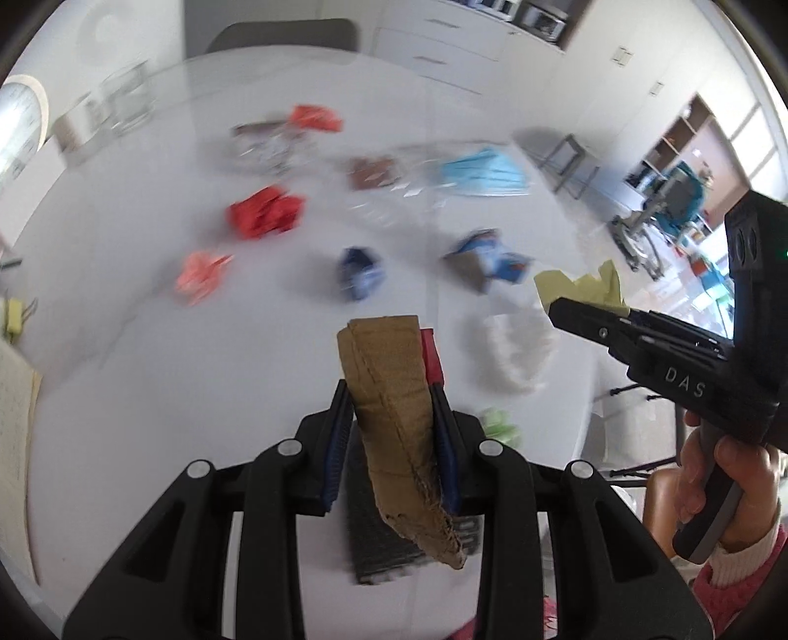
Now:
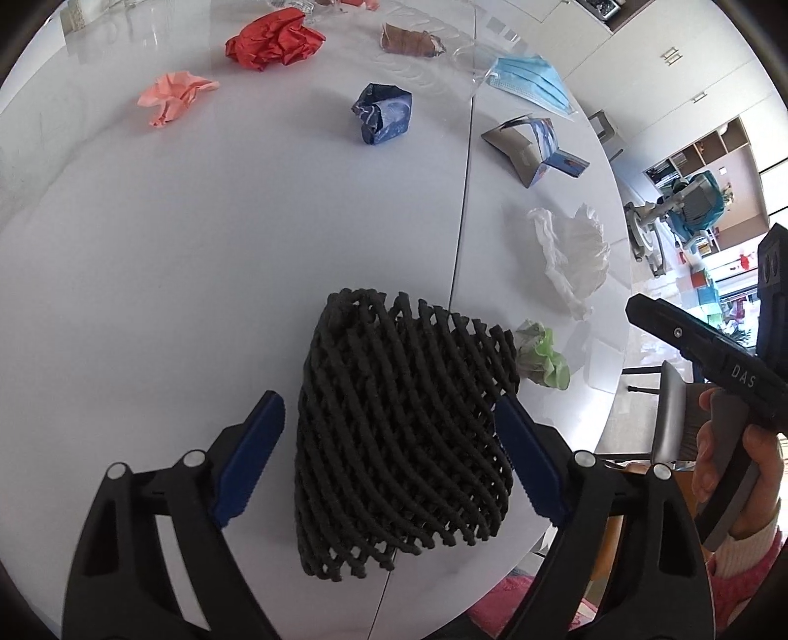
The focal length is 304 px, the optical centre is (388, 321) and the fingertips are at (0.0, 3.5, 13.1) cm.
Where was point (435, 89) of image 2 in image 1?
[400, 223]
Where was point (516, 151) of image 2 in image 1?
[468, 270]
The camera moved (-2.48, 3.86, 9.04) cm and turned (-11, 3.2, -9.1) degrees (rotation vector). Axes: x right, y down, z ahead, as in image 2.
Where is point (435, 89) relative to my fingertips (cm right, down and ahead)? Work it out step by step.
In image 1: (400, 223)
Lens distortion: too large to triangulate
Depth: about 21.1 cm
Right of the camera: about 4.2 cm
Down from the camera: about -20.6 cm
Offset = (right, down, depth) - fingertips = (4.2, -20.6, 21.1) - (0.0, 3.5, 13.1) = (4.2, -24.1, 8.0) cm
Between the fingers? no
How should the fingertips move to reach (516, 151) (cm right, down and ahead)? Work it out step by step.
In image 1: (468, 270)
Lens distortion: too large to triangulate
Depth: about 20.0 cm
Right of the camera: about 10.2 cm
Down from the camera: about -13.5 cm
Offset = (right, down, depth) - fingertips = (10.2, -13.5, 20.0) - (0.0, 3.5, 13.1) = (10.2, -17.0, 6.9) cm
Between the fingers? no
